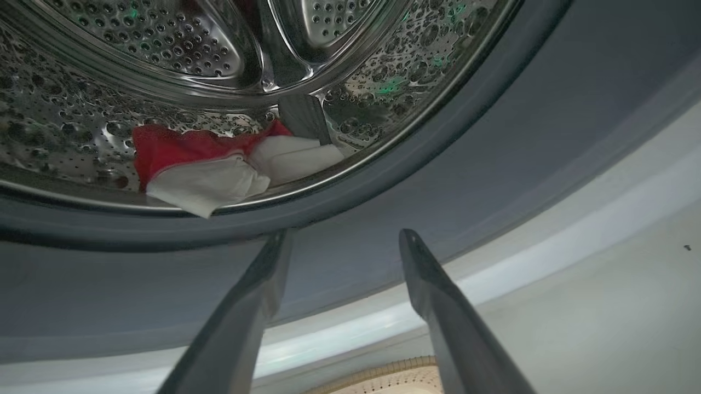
Query: distance from camera to point (631, 366) in cm?
Result: 36.1 centimeters.
Query: Estimate the camera's range to point (631, 329). Use cm.
Result: 38.7 centimeters, roughly.
Query: Between point (631, 366) and point (631, 329), what's the distance in cm?
Result: I get 5.6 centimeters.
